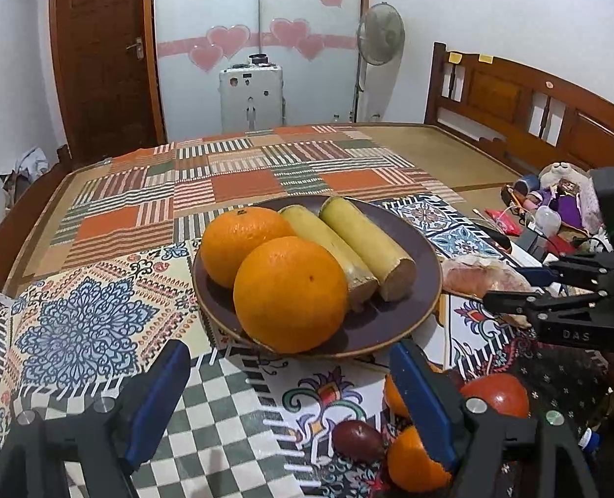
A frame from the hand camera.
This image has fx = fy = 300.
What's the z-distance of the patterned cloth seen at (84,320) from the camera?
~20.2 cm
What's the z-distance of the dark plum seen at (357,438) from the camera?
~13.0 cm
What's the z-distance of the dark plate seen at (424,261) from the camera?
~23.7 cm
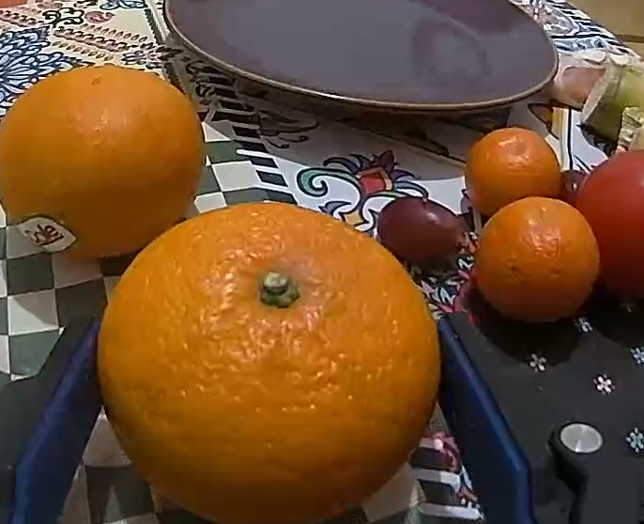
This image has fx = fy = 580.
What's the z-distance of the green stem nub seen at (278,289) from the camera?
~9.5 cm
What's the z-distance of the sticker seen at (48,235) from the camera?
~13.9 cm
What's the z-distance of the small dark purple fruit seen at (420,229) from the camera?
~17.4 cm
